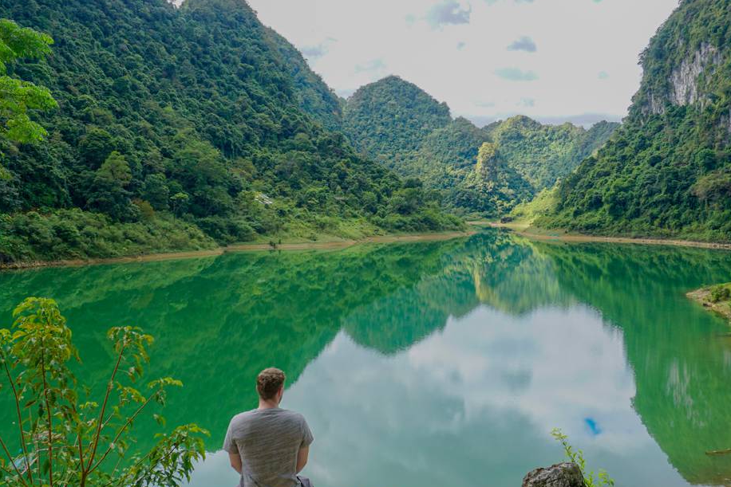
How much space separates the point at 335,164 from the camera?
6680cm

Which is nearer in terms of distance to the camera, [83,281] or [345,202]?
[83,281]

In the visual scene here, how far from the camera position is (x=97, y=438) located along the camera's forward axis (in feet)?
12.7

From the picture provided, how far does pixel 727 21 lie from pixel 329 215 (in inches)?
2475

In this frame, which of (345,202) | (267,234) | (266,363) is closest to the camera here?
(266,363)

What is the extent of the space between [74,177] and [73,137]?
487 cm

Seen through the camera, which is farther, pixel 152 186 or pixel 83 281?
pixel 152 186

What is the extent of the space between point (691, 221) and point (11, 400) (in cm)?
6465

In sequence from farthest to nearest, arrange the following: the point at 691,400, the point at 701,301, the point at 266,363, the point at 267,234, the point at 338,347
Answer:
the point at 267,234 → the point at 701,301 → the point at 338,347 → the point at 266,363 → the point at 691,400

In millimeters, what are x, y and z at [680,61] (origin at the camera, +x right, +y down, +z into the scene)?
(49318, -28542, 76320)

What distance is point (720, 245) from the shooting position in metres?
49.5

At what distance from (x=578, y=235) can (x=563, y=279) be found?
3864 centimetres

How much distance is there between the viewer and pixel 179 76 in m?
63.8

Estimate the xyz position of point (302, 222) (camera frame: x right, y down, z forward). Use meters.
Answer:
(-6.44, -2.14, 50.54)

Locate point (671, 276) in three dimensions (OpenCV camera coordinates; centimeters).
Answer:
(1890, 200, 3045)

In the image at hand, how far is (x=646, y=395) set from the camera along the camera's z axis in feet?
39.4

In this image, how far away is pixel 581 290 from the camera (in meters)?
27.4

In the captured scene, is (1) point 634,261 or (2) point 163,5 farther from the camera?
(2) point 163,5

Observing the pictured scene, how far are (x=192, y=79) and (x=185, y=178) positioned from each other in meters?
27.4

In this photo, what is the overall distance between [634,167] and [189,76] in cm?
6379

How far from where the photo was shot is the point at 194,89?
6396 centimetres

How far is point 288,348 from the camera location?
15773mm

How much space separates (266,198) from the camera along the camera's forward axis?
5081 cm
